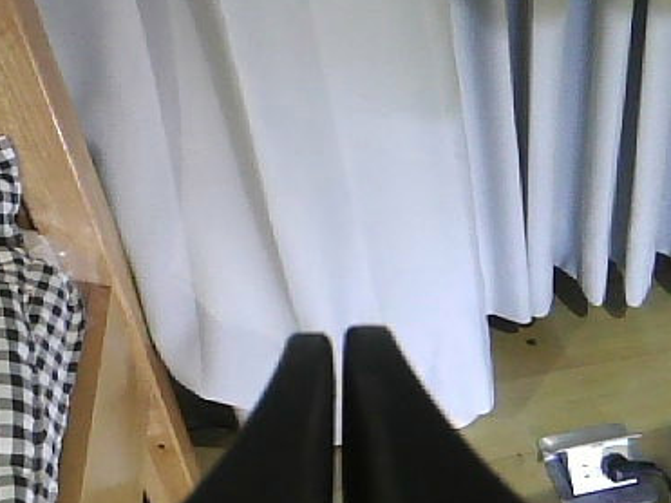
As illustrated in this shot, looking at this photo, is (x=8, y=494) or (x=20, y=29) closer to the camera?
(x=8, y=494)

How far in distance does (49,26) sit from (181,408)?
0.548 metres

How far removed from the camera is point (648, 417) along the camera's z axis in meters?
1.235

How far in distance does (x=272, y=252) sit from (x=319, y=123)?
0.515ft

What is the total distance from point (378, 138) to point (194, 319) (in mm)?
297

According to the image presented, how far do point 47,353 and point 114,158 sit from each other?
0.256 metres

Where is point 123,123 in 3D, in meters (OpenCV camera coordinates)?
(-0.225, -0.136, 0.947)

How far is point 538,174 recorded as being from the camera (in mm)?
1173

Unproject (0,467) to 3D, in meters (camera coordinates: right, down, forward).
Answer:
(-0.237, 0.152, 0.658)

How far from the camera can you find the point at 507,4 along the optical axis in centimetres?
104.5

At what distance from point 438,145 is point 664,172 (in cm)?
38.8

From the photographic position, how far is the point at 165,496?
3.863 ft

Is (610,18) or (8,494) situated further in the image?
(610,18)

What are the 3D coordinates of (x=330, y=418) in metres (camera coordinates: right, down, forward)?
(-0.001, 0.018, 0.097)

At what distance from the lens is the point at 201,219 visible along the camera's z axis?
3.270 feet

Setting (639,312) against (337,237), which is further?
(639,312)

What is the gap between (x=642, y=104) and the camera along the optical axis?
1120 millimetres

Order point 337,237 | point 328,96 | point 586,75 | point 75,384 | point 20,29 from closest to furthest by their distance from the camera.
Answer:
point 20,29, point 75,384, point 328,96, point 337,237, point 586,75

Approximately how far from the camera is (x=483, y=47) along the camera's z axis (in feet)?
3.446

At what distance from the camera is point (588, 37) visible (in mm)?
1102

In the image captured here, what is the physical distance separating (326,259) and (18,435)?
42.1 cm

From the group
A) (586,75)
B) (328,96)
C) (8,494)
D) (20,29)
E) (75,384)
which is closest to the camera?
(8,494)

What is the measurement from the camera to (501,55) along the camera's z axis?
1.052 m
